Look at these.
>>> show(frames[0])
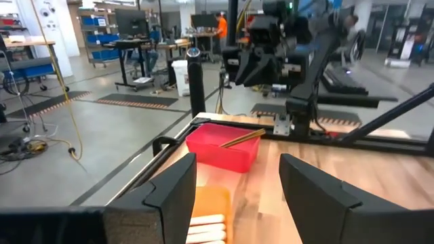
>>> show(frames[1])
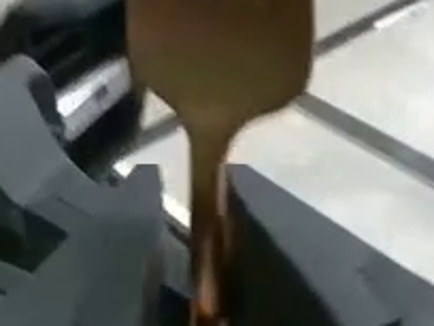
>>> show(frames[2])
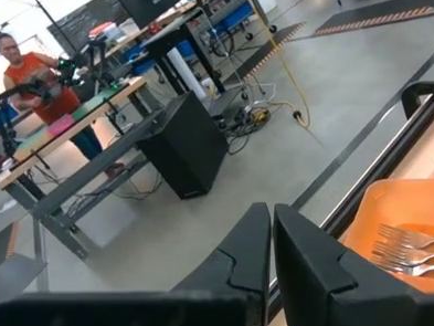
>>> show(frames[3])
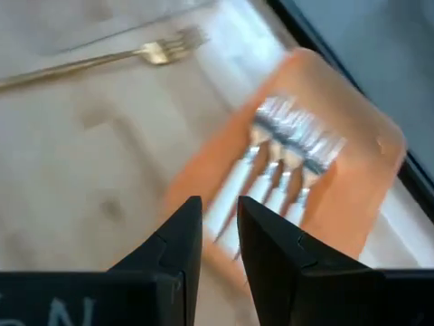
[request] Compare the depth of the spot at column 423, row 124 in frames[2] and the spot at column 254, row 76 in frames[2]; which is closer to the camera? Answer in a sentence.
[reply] In the comparison between the spot at column 423, row 124 in frames[2] and the spot at column 254, row 76 in frames[2], the closer to the camera is the spot at column 423, row 124 in frames[2].
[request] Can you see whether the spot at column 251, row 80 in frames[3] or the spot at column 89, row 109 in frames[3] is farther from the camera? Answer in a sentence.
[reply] Of the spot at column 251, row 80 in frames[3] and the spot at column 89, row 109 in frames[3], the one with the larger depth is the spot at column 251, row 80 in frames[3].
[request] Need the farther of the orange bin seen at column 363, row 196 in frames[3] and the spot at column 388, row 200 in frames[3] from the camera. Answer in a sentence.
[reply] When the orange bin seen at column 363, row 196 in frames[3] and the spot at column 388, row 200 in frames[3] are compared by camera distance, the farther is the spot at column 388, row 200 in frames[3].
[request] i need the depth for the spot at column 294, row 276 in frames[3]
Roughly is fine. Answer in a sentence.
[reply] The depth at the spot at column 294, row 276 in frames[3] is 6 cm.
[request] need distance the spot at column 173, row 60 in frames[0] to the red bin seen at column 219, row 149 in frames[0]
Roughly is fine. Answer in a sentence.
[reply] The direct distance between the spot at column 173, row 60 in frames[0] and the red bin seen at column 219, row 149 in frames[0] works out to 444 cm.
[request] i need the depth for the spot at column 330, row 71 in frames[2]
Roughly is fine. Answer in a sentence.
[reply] The camera's distance to the spot at column 330, row 71 in frames[2] comes out to 304 cm.
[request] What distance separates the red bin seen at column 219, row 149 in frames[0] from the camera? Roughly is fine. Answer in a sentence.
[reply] The camera sees the red bin seen at column 219, row 149 in frames[0] at a depth of 56 cm.
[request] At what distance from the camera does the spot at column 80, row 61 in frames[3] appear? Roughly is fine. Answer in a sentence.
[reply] The spot at column 80, row 61 in frames[3] has a depth from the camera of 25 cm.
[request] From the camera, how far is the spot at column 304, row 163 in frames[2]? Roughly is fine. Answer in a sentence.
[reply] Along the camera's viewing axis, the spot at column 304, row 163 in frames[2] is 225 cm out.
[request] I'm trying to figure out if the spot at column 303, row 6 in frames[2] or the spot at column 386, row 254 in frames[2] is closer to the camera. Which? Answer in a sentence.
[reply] Of the spot at column 386, row 254 in frames[2] and the spot at column 303, row 6 in frames[2], the one nearer the lens is the spot at column 386, row 254 in frames[2].
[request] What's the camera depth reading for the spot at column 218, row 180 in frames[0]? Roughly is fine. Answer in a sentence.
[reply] The camera sees the spot at column 218, row 180 in frames[0] at a depth of 54 cm.
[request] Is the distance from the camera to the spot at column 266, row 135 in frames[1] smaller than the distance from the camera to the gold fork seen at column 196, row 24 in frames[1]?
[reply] no
